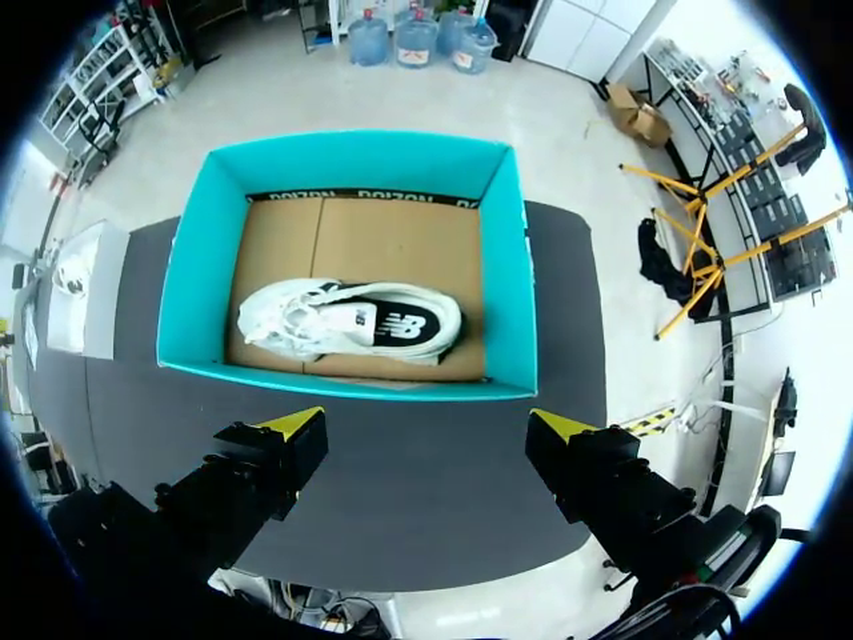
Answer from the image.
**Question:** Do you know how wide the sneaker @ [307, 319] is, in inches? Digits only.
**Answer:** 2.9

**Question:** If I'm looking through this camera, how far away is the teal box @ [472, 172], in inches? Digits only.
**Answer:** 13.6

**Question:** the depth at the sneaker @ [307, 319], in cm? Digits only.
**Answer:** 29.6

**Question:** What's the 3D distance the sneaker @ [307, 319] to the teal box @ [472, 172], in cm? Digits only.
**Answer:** 28.1

